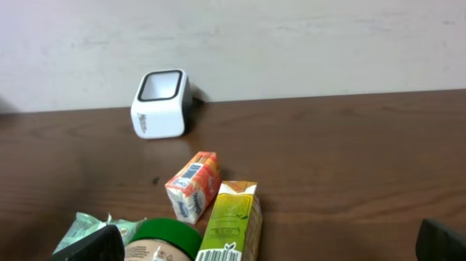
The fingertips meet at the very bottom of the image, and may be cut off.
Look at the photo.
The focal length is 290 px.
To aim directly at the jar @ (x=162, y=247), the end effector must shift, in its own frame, down.
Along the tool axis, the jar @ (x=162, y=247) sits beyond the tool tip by 98mm.
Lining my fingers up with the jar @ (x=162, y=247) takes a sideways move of 79mm left.
